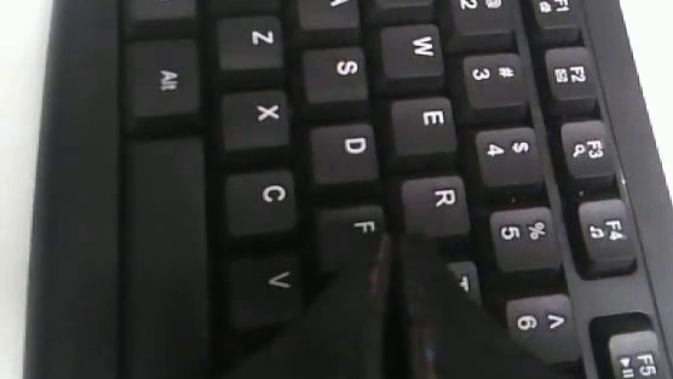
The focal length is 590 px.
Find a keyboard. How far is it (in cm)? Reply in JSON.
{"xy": [308, 67], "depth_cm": 14.0}
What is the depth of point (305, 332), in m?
0.078
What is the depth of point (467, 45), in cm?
14.7
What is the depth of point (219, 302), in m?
0.124
